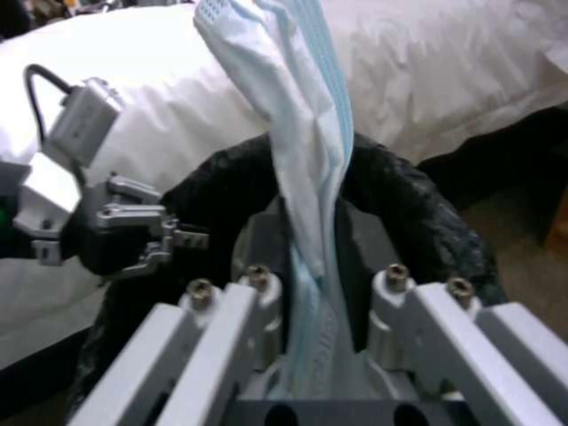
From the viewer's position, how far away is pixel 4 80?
37.3 centimetres

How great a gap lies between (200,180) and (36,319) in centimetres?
32.1

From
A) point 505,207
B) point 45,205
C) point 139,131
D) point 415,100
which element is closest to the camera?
point 45,205

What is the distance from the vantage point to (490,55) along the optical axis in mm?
547

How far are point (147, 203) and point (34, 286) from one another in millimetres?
260

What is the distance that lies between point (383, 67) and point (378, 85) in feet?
0.077

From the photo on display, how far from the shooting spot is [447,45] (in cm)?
51.4

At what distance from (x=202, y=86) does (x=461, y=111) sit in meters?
0.466

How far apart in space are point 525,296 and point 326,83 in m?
0.915

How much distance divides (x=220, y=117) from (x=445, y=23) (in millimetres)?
430

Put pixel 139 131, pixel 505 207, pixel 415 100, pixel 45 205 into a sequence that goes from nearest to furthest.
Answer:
pixel 45 205, pixel 139 131, pixel 415 100, pixel 505 207

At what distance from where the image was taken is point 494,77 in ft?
1.823

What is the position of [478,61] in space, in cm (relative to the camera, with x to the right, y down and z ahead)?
(36.2, -21.1, 53.9)

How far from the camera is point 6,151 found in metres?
0.324

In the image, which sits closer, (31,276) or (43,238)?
(43,238)

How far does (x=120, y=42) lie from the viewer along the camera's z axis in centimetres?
41.5

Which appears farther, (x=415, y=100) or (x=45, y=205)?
(x=415, y=100)

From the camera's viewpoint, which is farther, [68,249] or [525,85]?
[525,85]

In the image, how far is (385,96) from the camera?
0.482m

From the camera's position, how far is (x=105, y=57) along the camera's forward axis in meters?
0.399

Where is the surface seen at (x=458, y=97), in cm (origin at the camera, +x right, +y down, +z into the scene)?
(31.8, -15.8, 52.9)

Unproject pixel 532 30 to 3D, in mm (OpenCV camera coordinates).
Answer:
(479, -265, 560)

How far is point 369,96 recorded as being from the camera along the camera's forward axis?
1.543 feet
